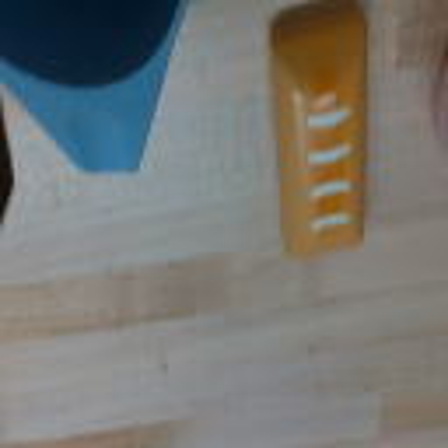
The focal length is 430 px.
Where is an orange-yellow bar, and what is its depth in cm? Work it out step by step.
Location: (320, 57)
Edge pixels: (277, 132), (364, 126)
Span in pixels = √((364 − 277)² + (132 − 126)²) = 87 px
True span ≈ 4.2 cm
Depth = focal length × true span ÷ span in pixels = 430 × 4.2 ÷ 87 = 20.8 cm
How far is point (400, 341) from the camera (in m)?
0.289
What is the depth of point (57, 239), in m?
0.253
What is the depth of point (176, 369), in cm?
29.4
